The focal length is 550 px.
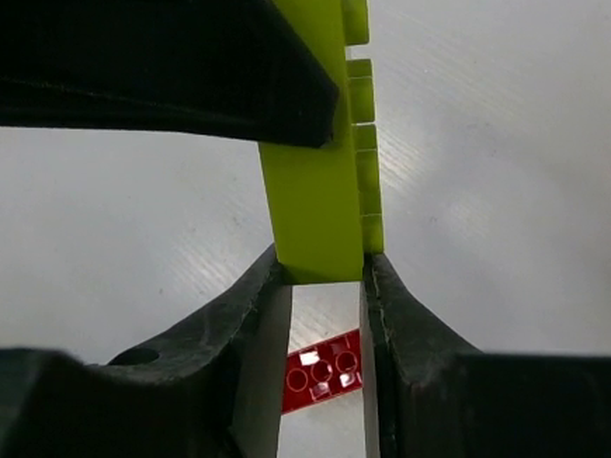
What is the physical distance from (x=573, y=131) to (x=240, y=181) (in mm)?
225

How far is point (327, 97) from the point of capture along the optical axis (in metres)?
0.099

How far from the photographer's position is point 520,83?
33.8cm

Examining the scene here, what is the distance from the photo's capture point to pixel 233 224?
0.398m

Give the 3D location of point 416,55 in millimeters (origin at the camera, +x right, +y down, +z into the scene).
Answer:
(76, -118, 365)

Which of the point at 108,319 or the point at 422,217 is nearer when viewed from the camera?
the point at 422,217

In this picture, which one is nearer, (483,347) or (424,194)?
(483,347)

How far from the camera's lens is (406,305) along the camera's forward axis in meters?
0.098

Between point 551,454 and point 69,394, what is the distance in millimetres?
29

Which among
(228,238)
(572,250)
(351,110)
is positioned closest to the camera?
(351,110)

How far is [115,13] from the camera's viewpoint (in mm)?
82

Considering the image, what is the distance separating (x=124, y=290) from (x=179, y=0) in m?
0.369

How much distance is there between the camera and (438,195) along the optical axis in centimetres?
34.9

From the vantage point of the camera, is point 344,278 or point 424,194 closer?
point 344,278

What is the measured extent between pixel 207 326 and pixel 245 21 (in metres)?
0.049

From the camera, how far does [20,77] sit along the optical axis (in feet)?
0.282

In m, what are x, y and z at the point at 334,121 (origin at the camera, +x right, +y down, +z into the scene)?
(0.006, -0.022, 0.111)

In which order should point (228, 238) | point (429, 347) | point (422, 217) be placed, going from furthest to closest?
point (228, 238) → point (422, 217) → point (429, 347)

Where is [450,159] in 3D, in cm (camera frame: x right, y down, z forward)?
(9.3, -4.5, 34.9)

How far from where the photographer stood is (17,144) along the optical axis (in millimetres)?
479

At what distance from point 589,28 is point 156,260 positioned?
33.6 cm

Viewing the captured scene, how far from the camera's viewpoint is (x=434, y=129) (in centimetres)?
35.4
